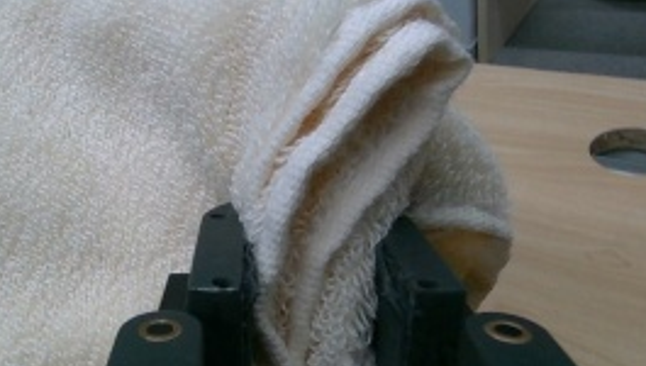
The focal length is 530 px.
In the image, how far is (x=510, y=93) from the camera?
0.451 metres

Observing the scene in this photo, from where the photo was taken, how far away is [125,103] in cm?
11.0

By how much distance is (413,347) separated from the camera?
0.247 ft

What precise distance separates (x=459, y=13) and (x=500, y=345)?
60.52 inches

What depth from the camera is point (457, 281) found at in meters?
0.076

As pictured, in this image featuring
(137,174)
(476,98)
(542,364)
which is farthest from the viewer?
(476,98)

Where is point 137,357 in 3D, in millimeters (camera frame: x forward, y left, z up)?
(61, 22, -21)

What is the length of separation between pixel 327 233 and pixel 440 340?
0.076 feet

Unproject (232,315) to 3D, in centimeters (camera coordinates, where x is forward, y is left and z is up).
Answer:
(7.2, 1.3, -1.9)

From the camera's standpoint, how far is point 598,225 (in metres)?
0.332

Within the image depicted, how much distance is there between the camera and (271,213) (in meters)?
0.083

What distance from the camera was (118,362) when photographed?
0.059 m

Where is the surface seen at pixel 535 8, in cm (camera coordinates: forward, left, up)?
(176.3, -64.7, 53.7)

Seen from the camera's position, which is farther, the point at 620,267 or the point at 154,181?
the point at 620,267

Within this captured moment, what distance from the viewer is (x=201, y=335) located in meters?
0.066

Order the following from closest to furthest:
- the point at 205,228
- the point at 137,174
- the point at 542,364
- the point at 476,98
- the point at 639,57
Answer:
the point at 542,364, the point at 205,228, the point at 137,174, the point at 476,98, the point at 639,57

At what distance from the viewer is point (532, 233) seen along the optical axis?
336mm

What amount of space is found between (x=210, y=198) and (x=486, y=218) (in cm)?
5.1

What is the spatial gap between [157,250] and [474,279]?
64 millimetres

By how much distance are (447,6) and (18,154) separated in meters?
1.504

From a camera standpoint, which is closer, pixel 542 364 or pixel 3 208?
pixel 542 364

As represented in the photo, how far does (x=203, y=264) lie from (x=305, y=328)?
20mm

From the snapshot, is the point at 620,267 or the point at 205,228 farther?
the point at 620,267
